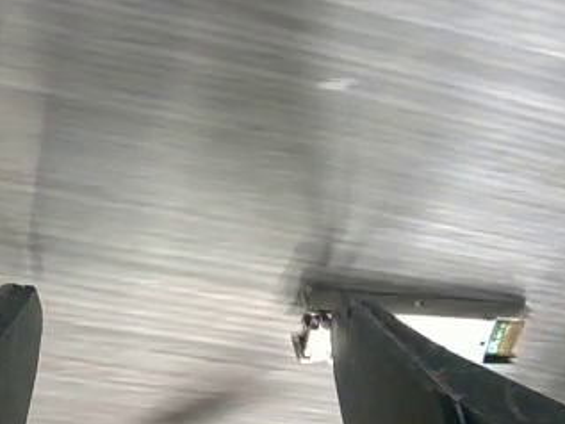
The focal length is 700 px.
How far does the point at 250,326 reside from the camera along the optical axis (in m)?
0.174

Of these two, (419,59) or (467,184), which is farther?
(467,184)

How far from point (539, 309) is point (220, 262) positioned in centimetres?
8.0

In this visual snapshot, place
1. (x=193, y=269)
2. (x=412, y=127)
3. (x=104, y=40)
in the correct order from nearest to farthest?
(x=104, y=40) < (x=412, y=127) < (x=193, y=269)

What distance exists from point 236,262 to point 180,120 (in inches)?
1.61

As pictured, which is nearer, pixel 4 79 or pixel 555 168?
pixel 4 79

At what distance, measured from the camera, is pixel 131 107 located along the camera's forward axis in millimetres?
126

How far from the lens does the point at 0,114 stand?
12.4cm

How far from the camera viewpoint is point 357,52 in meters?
0.124

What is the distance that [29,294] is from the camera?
13.9cm

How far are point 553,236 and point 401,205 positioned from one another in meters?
0.036

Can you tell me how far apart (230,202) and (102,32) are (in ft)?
0.148

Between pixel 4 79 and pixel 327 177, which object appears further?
pixel 327 177

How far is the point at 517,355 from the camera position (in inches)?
7.49

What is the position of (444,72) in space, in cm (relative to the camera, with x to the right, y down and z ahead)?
(2.8, -2.5, 12.8)

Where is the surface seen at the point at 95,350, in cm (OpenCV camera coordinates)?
(-4.8, 3.6, 17.6)

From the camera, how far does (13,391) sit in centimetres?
12.3

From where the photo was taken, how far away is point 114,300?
16.2 centimetres

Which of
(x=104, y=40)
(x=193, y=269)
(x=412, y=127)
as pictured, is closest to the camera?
(x=104, y=40)

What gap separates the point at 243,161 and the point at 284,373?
0.075 metres

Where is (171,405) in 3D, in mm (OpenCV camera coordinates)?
(-31, 55, 195)

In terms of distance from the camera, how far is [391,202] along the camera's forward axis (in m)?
0.149
